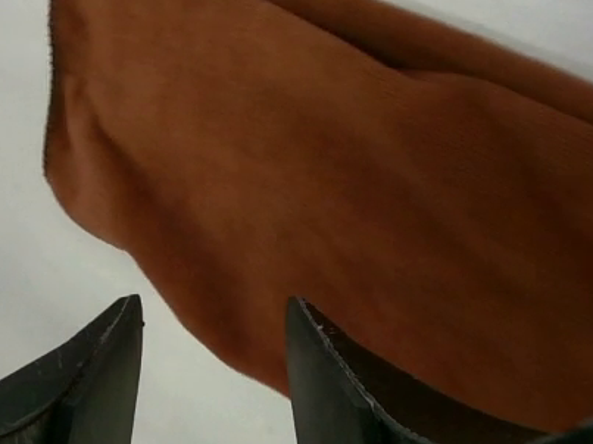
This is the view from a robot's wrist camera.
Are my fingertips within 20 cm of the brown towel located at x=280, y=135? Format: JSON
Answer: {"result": true}
